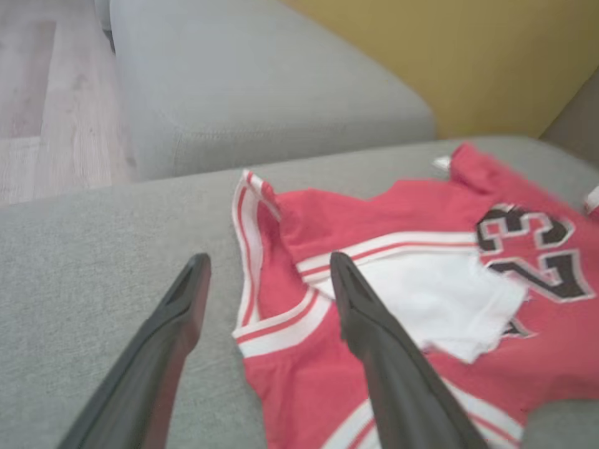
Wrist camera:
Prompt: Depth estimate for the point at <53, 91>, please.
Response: 100.8 cm

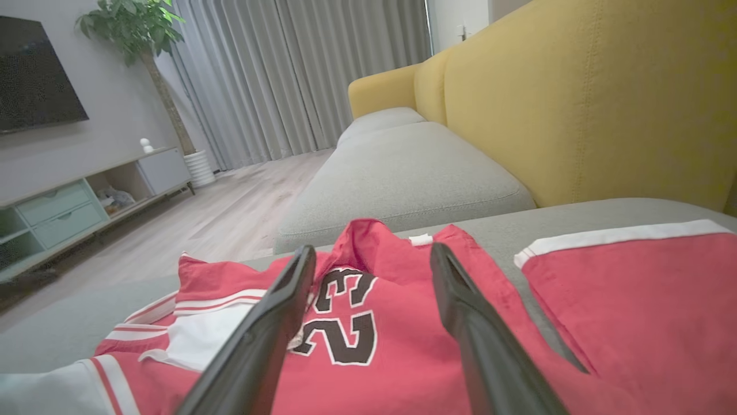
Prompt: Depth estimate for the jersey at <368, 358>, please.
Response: 19.6 cm

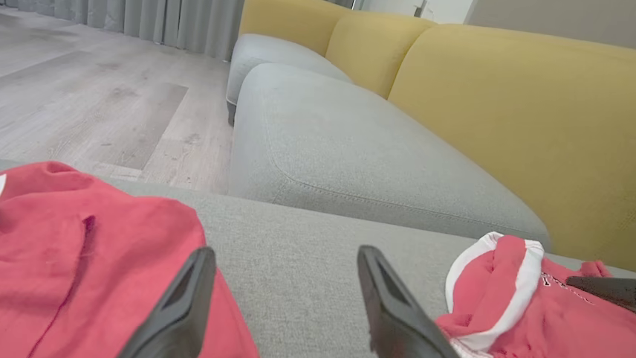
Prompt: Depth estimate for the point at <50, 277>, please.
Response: 13.3 cm

